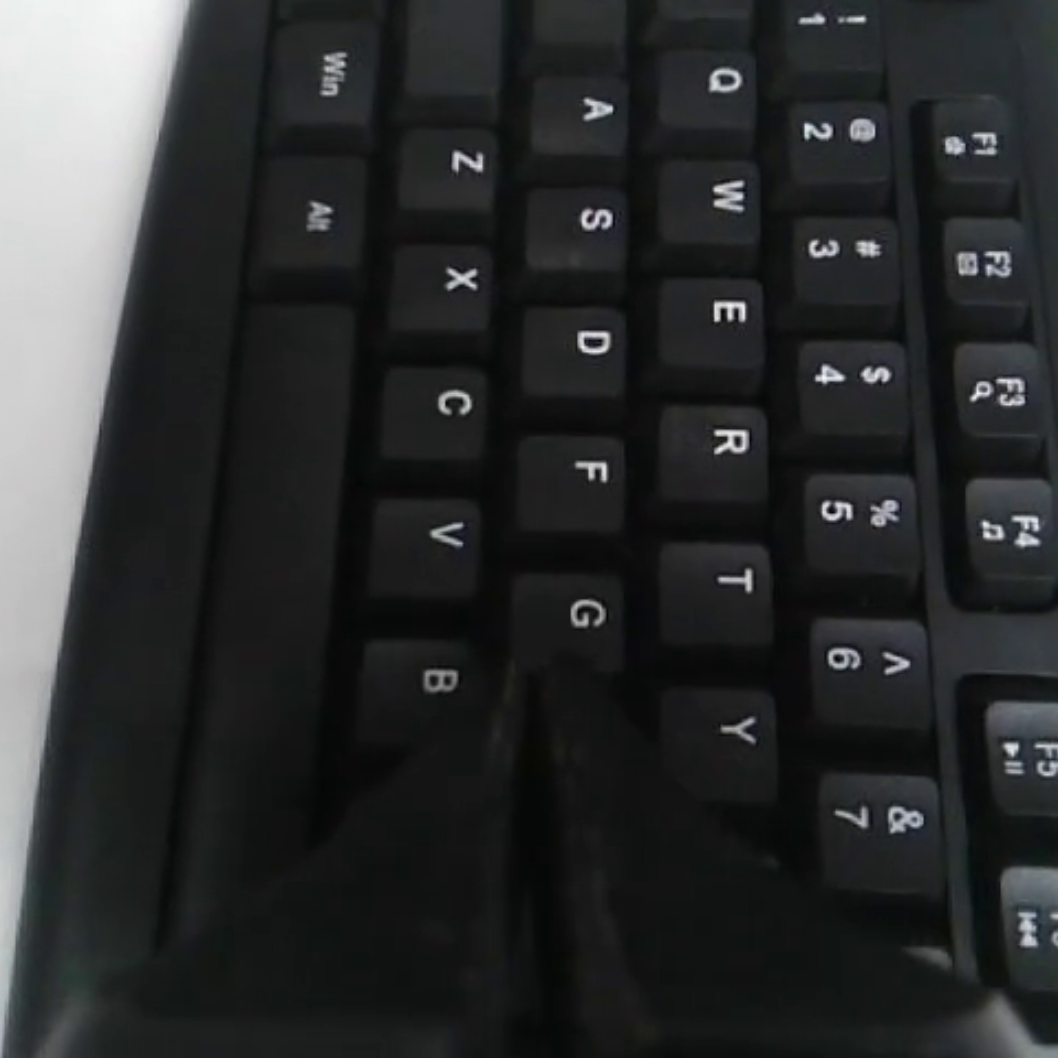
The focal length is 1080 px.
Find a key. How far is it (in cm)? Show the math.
Location: (325, 65)
Opposite edges: (270, 87), (375, 87)
Size in the image = 375 - 270 = 105 px
Physical size ≈ 1.6 cm
Depth = focal length · physical size / size in the image = 1080 · 1.6 / 105 = 16.5 cm
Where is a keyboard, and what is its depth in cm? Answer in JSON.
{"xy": [657, 340], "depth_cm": 15.0}
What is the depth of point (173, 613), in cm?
14.5
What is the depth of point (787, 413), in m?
0.147
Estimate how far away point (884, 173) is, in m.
0.155
